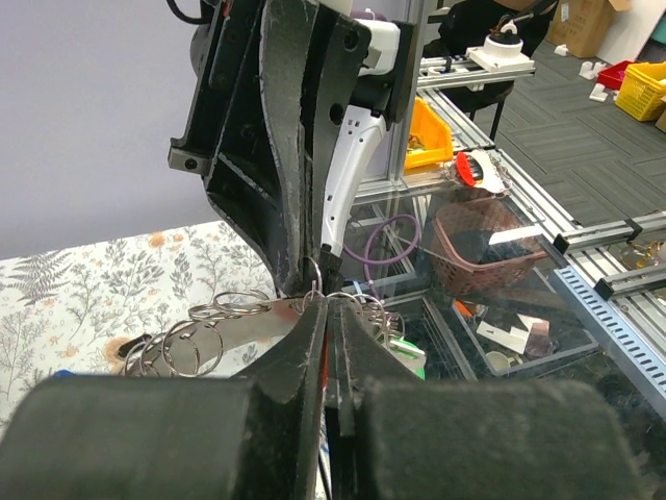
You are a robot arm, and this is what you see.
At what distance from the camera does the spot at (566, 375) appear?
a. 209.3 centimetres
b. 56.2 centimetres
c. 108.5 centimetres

b.

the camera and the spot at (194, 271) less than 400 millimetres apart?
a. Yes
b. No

b.

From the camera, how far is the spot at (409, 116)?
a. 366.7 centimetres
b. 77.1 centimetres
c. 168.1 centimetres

b.

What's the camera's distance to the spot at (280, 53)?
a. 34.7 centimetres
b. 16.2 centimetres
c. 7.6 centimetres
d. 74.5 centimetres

b.

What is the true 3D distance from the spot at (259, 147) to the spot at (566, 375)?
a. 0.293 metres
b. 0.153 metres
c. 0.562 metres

c.

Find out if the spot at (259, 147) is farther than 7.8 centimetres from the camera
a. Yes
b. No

a.

